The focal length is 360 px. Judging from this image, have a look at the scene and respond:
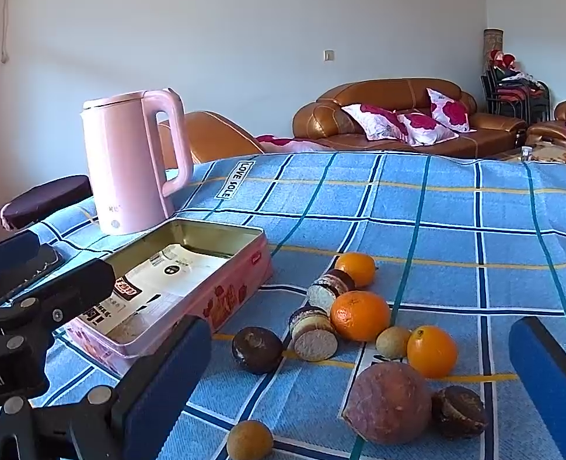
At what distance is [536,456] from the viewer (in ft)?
0.444

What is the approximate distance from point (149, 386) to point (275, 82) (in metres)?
2.772

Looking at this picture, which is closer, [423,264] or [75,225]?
[423,264]

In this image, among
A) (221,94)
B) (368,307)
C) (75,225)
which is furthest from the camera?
(221,94)

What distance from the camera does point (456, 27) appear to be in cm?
324.6

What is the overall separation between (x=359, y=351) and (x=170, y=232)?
0.945 ft

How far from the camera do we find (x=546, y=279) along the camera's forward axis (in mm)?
279

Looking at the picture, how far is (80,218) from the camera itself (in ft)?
1.905

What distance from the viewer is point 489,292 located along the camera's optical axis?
285 mm

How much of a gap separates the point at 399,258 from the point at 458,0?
426.2 centimetres

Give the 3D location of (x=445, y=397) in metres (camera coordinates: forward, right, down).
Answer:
(0.169, 0.085, 0.095)

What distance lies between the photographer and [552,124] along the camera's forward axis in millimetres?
2570

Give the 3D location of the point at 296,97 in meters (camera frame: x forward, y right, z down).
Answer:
(2.721, 0.077, -1.050)

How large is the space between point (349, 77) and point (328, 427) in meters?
3.094

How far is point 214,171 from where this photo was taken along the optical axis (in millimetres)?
648

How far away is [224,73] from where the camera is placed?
2.390 m

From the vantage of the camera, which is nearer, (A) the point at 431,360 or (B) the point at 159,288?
(A) the point at 431,360

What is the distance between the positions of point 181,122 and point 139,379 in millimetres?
501

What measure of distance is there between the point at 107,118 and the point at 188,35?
2089 mm

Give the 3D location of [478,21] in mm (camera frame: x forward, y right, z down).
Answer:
(3377, 2285, -2595)

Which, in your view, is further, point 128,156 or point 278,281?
point 128,156

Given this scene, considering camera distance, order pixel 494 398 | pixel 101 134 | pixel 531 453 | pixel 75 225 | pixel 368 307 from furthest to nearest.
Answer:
pixel 75 225, pixel 101 134, pixel 368 307, pixel 494 398, pixel 531 453

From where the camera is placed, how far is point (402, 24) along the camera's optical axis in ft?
9.644
